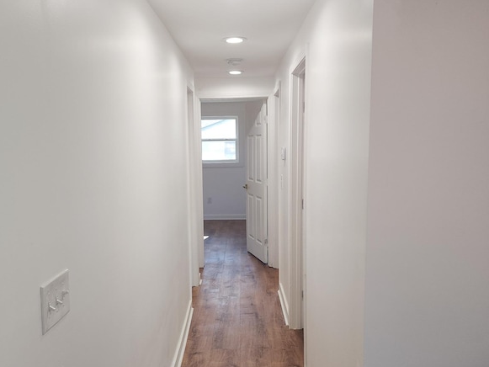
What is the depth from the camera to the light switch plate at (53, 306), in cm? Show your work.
Edges: (67, 269), (43, 334)
Physical span parallel to the image plane ≈ 17.2 cm
Apparent span = √((67 - 43)² + (334 - 269)²) = 69 px
Focal length ≈ 480 px
Depth = focal length × physical span / apparent span = 480 × 17.2 / 69 = 119.7 cm
